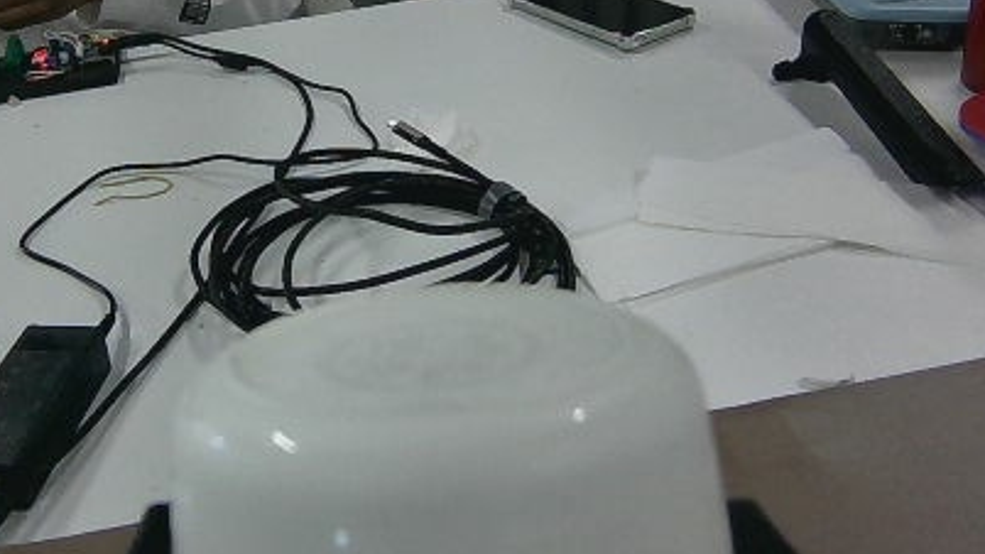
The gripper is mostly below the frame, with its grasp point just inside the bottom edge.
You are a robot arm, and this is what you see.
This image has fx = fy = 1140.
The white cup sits 2.4 inches from the gripper's fingertips.
